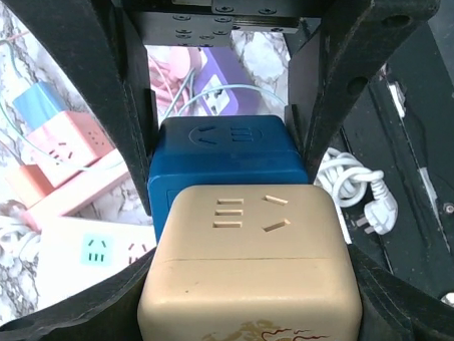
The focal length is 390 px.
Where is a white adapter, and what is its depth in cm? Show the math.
Location: (250, 312)
Edges: (139, 306), (360, 303)
Size in the image = √((360 − 139)² + (306 − 303)²) = 221 px
Physical size ≈ 5.3 cm
Depth = focal length × physical size / size in the image = 390 × 5.3 / 221 = 9.4 cm
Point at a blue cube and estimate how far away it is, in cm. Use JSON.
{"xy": [222, 149], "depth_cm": 15.4}
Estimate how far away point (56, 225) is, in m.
0.401
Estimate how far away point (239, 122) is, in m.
0.176
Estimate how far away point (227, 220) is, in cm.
11.7
